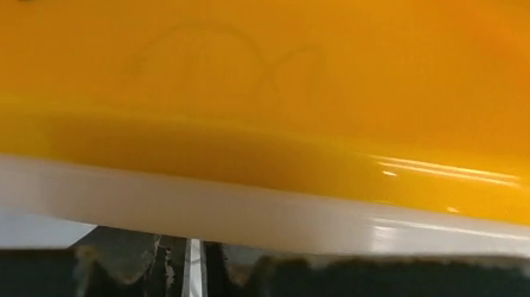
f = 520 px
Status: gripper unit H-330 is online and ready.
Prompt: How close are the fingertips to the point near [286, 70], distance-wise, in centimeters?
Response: 6.6

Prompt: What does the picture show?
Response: A close-up of a glossy orange-yellow surface with a whitish edge, above dark, rough-edged gripper parts at the bottom.

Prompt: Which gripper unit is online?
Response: Gripper unit H-330 is online.

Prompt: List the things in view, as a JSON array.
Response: ["glossy orange-yellow surface", "whitish edge strip", "dark rough-edged gripper parts"]

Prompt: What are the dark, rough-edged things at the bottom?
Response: Probably the gripper's fingers

